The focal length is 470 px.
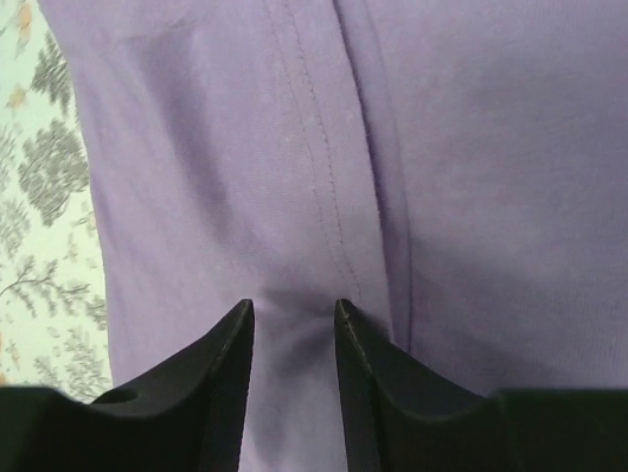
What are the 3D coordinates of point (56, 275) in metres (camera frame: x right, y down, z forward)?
(-0.146, 0.023, 0.257)

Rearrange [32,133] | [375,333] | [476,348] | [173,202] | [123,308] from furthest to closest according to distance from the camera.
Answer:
[32,133] > [123,308] > [173,202] > [476,348] > [375,333]

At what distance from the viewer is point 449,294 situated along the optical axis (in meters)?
0.14

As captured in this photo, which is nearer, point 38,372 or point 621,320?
point 621,320

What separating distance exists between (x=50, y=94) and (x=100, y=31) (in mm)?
55

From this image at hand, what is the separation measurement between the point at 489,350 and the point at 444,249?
0.108ft

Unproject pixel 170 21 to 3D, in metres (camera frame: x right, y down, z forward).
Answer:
(-0.058, -0.085, 0.186)

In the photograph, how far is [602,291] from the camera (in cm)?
11.8

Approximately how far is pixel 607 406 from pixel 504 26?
108 millimetres

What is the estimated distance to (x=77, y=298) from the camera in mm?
247

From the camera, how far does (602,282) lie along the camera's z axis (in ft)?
0.39

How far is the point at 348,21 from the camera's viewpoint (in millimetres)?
140

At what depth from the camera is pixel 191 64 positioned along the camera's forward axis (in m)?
0.18

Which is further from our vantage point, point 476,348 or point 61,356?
point 61,356

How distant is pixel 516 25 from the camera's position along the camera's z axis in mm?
115

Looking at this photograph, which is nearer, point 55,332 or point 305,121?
point 305,121

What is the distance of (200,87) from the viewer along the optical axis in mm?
178

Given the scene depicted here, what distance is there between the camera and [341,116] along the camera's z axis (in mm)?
142

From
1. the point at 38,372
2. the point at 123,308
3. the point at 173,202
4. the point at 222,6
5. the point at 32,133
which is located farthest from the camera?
the point at 38,372

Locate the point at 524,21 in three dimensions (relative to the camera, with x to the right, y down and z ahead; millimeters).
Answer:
(51, -51, 114)

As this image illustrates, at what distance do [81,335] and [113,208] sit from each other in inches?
3.19

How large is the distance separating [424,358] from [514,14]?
9.9cm
